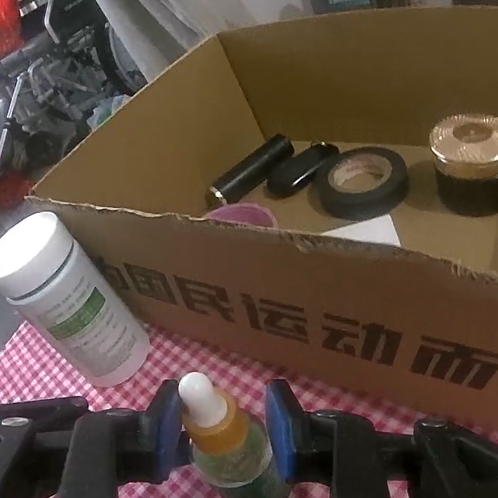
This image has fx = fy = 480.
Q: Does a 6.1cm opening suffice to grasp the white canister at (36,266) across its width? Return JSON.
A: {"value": true}
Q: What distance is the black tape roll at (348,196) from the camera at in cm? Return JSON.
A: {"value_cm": 29.6}
